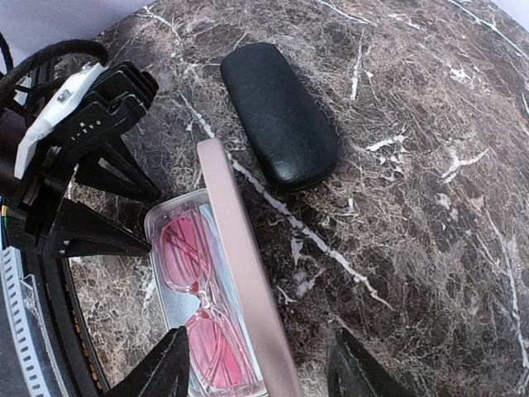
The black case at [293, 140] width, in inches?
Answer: around 2.3 in
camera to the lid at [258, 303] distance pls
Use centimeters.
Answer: around 12.5 cm
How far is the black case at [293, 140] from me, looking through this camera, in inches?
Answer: around 7.8 in
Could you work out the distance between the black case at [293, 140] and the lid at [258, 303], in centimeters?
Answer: around 12.0 cm
